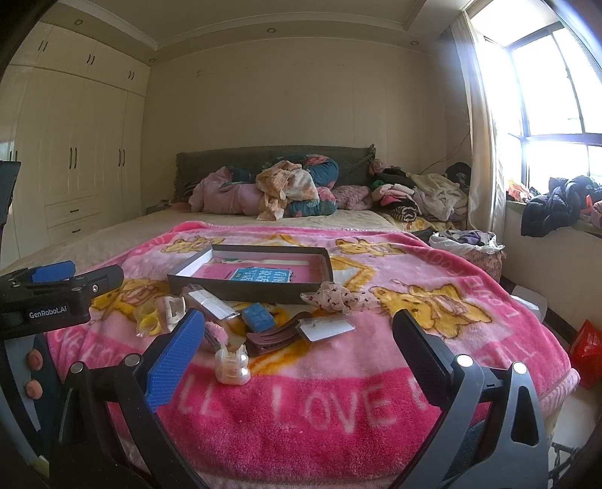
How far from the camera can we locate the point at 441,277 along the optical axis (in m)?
0.46

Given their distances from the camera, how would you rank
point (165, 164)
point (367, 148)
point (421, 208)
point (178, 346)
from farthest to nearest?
point (165, 164), point (367, 148), point (421, 208), point (178, 346)

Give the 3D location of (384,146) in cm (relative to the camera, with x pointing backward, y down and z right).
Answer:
(-227.8, -111.8, 95.0)

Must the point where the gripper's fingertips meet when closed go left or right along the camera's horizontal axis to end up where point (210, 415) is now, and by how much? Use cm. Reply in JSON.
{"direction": "left", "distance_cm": 8.9}

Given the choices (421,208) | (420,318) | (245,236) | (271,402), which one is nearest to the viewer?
(271,402)

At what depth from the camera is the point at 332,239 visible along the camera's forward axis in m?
0.80

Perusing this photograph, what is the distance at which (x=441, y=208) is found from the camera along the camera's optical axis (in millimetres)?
1573

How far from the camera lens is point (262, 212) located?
1.43m

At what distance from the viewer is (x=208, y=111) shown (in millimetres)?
2289

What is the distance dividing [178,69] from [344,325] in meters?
3.55

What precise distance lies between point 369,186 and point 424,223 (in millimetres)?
647

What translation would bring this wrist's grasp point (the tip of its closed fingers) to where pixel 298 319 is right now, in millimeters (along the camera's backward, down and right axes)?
(-192, 67, -2)

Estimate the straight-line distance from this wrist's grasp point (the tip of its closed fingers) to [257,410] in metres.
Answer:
0.14

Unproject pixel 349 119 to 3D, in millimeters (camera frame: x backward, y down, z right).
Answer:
(-2241, -1407, 557)

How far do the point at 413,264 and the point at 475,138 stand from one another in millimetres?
1704

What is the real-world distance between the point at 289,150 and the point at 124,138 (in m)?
2.15

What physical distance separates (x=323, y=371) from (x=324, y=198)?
1313 millimetres

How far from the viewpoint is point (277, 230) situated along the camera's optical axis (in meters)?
0.94

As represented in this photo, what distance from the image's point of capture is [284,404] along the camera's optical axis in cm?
19.0

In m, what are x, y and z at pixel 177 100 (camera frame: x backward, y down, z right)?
(-2.245, -1.898, -1.577)

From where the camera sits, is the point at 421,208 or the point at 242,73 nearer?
the point at 421,208

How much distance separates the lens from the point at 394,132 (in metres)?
2.23

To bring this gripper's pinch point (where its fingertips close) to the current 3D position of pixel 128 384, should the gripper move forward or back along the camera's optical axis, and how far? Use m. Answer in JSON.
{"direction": "back", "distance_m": 0.079}

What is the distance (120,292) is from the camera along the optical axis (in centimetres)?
34.5

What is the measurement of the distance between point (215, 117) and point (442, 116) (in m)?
2.75

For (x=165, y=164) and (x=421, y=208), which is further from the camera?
(x=165, y=164)

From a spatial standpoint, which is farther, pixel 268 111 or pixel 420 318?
pixel 268 111
